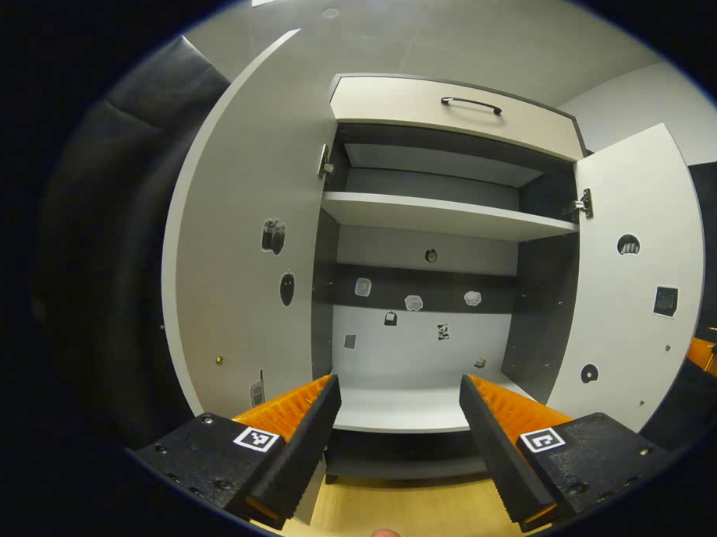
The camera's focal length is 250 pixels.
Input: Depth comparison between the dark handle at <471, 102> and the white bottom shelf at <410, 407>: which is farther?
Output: white bottom shelf
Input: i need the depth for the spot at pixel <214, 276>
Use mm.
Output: 143
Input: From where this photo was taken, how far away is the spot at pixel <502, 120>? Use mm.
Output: 307
